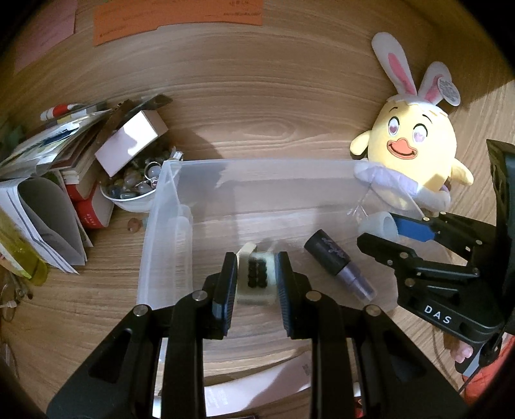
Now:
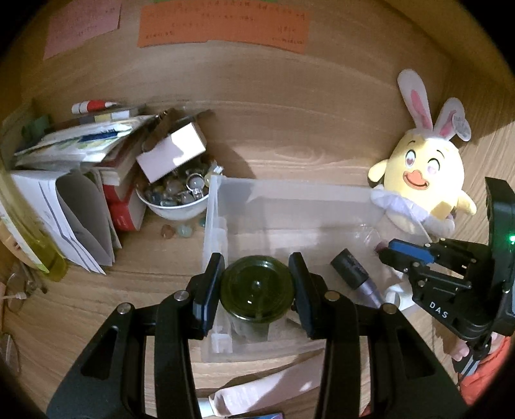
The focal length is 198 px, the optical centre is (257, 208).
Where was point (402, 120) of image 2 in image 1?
[382, 87]
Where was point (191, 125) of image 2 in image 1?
[141, 112]
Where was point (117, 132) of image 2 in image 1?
[70, 131]
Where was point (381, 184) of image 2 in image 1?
[366, 157]
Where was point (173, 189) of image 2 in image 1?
[130, 180]
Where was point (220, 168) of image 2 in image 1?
[180, 154]
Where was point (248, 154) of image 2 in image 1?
[214, 136]
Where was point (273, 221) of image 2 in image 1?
[243, 205]
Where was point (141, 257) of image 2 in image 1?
[110, 253]
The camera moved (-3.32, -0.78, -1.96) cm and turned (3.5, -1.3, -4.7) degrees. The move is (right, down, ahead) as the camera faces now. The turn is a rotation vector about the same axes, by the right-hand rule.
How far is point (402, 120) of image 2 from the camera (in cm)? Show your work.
In image 1: (382, 87)
Lens distortion: too large to triangulate
Depth by eye ≈ 26.7 cm
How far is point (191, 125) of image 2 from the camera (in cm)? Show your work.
In image 1: (141, 112)
Lens distortion: too large to triangulate
Depth by eye ≈ 17.7 cm
